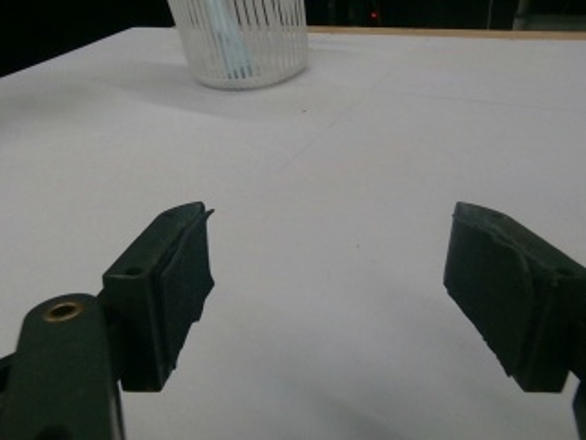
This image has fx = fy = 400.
### Point (99, 110) and point (539, 94): which is further from the camera?
1: point (539, 94) 2: point (99, 110)
2

### Looking at this photo, what's the depth of point (552, 99)?
1: 14cm 2: 27cm
2

### Tell me the distance from the viewpoint to point (39, 32).
1: 75cm 2: 382cm 3: 222cm 4: 129cm
1

